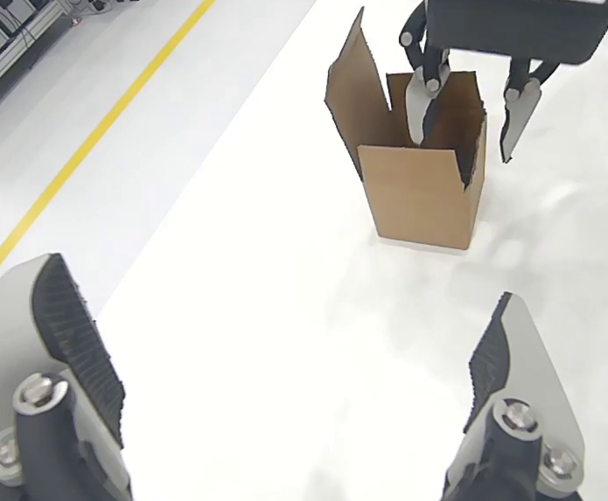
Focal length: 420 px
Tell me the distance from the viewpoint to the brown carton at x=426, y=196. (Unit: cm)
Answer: 33.5 cm
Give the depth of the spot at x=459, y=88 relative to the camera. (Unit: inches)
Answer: 13.1 in
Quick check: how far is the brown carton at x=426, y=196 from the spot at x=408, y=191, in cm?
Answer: 1.4 cm
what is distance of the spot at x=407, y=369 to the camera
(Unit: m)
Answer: 0.337 m
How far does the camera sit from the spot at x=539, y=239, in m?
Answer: 0.359 m
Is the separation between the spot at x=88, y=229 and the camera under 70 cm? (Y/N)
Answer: N
